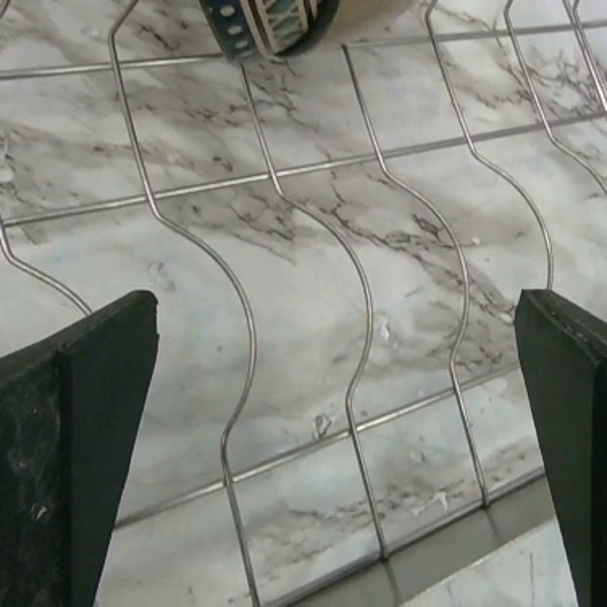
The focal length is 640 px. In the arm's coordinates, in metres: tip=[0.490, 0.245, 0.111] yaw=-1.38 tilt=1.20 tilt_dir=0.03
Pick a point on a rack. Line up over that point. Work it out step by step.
Rack: at (347, 163)
Where the gripper would land: (249, 341)
Offset right in the picture ≈ 0.037 m
Offset up in the picture ≈ 0.072 m
Picture right, in the arm's axes = (cos(yaw), sin(yaw)) = (cos(-1.38), sin(-1.38)) = (0.190, -0.982)
Picture up, in the arm's axes = (-sin(yaw), cos(yaw)) = (0.982, 0.190)
Move = offset right · picture right + offset up · picture up = 0.037 · (0.190, -0.982) + 0.072 · (0.982, 0.190) = (0.078, -0.023) m
New position = tip + move = (0.490, 0.245) + (0.078, -0.023) = (0.568, 0.222) m
Length of the move = √(0.078² + (-0.023)²) = 0.081 m
Lined up before moving (within 0.02 m)? 0.081 ≥ 0.02, so no
